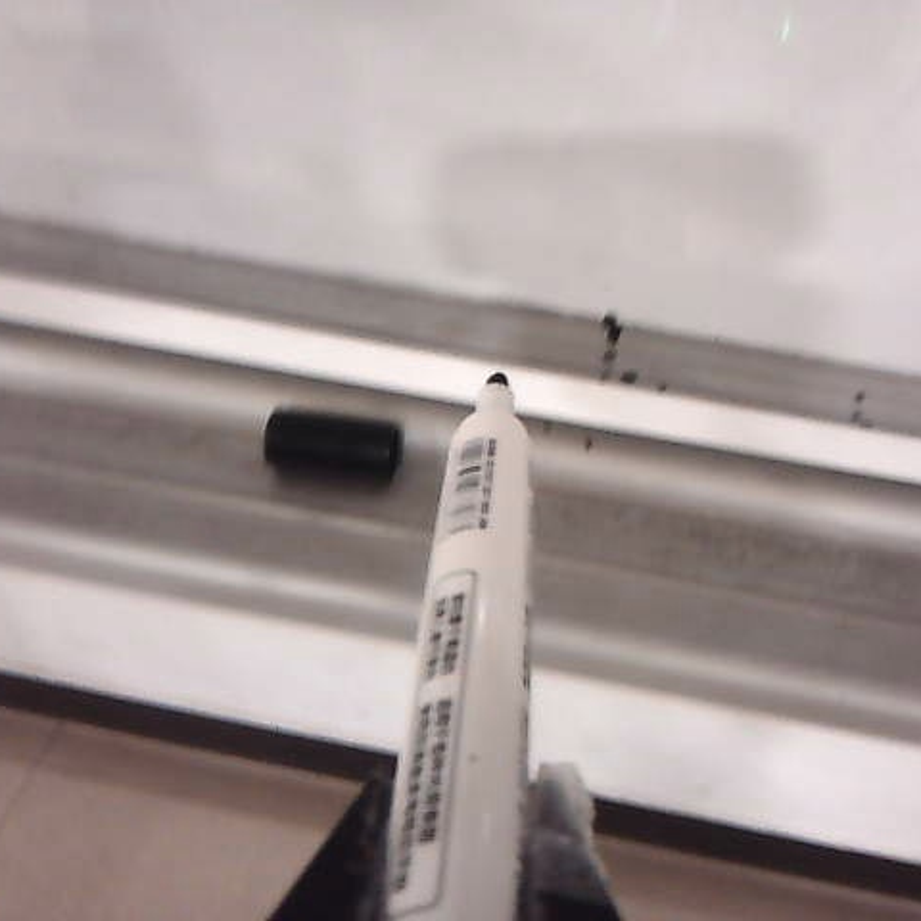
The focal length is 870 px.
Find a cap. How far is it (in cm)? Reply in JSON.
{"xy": [332, 442], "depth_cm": 21.7}
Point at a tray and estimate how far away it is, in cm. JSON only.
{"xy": [778, 557], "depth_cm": 21.5}
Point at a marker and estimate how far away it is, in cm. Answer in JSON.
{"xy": [465, 655], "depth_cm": 10.4}
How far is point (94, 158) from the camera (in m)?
0.205
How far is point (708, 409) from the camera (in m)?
0.221
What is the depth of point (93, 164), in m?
0.207
